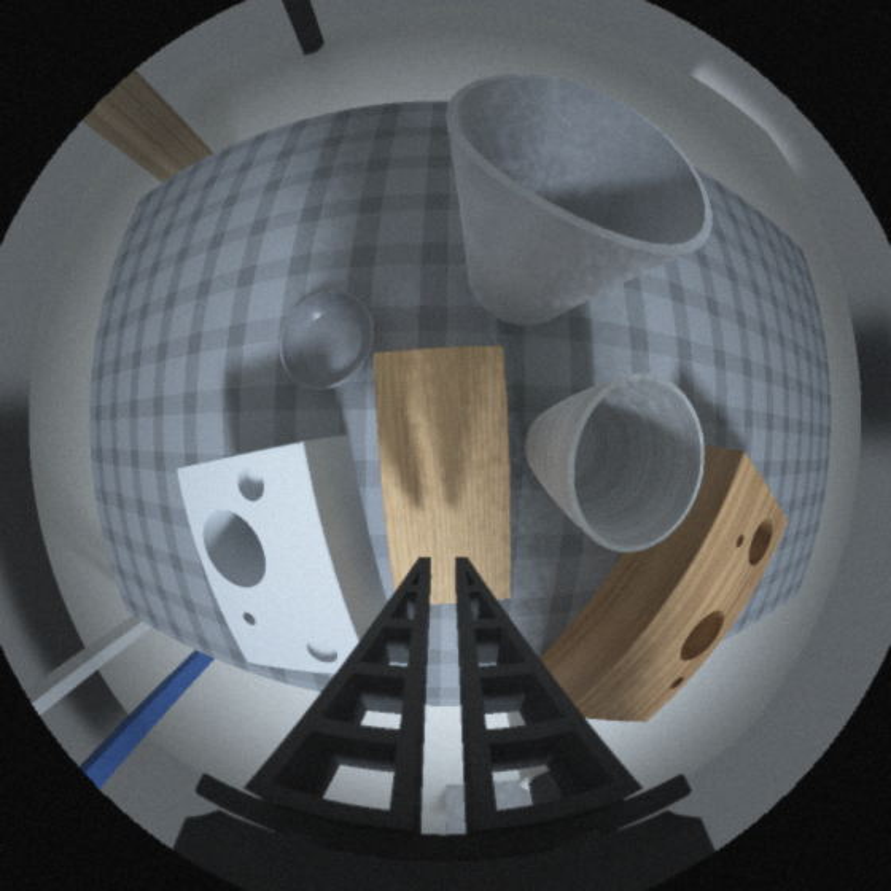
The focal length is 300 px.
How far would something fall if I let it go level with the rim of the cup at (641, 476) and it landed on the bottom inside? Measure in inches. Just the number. 3
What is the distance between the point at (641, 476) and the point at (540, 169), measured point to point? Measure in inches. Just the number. 6
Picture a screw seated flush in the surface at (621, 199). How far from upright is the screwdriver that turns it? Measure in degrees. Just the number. 83
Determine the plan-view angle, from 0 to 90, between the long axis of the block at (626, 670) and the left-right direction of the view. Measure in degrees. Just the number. 59
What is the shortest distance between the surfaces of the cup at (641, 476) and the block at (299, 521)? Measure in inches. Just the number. 3
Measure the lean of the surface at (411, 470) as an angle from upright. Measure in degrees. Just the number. 90
